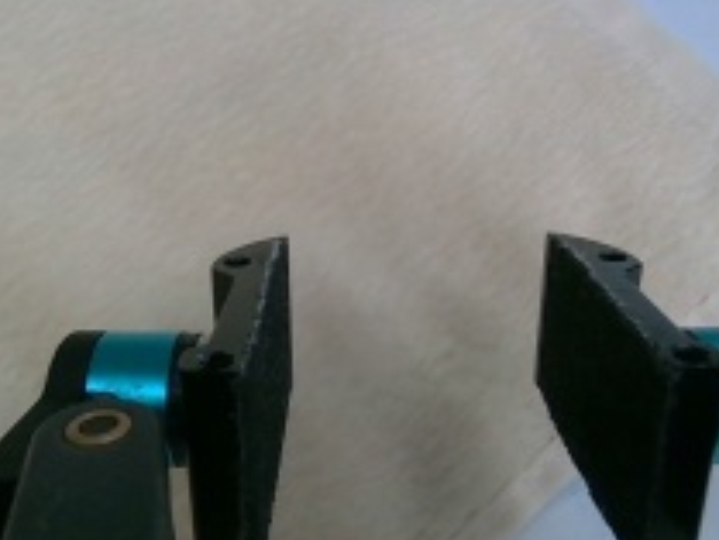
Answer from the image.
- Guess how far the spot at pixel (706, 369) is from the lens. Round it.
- 3in.
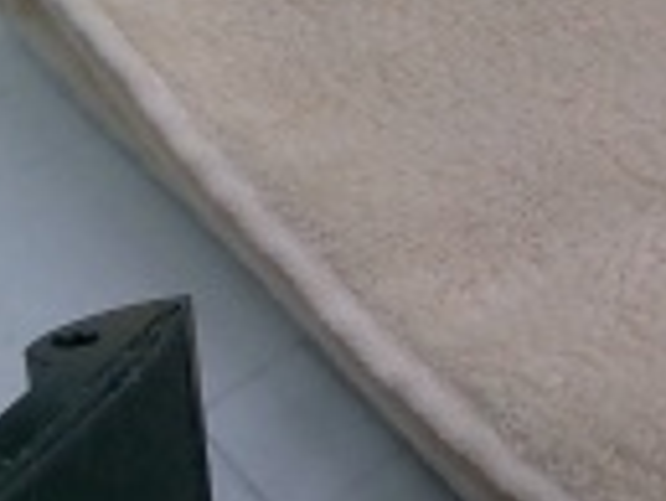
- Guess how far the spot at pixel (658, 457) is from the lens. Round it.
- 5in.
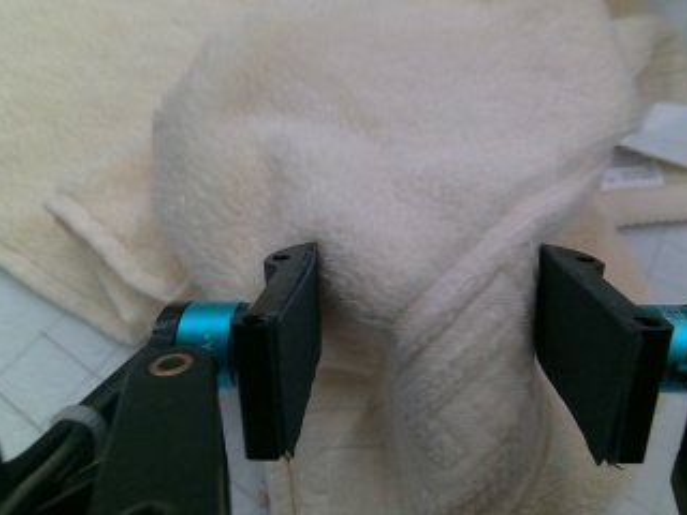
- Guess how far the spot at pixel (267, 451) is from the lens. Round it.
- 3in.
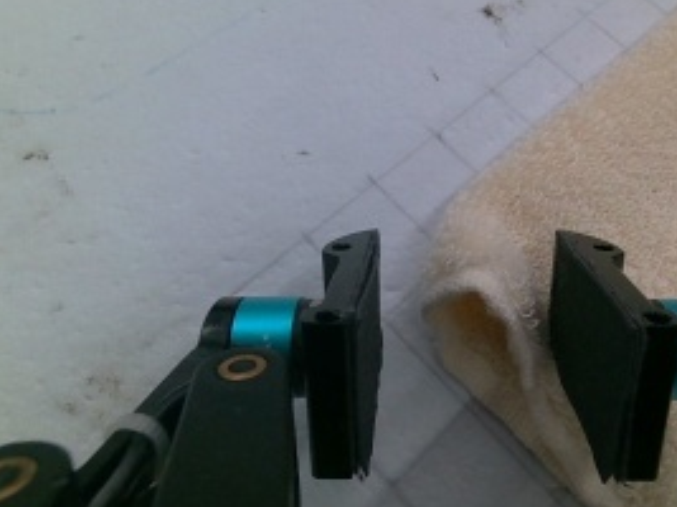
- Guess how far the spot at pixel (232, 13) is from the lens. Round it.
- 6in.
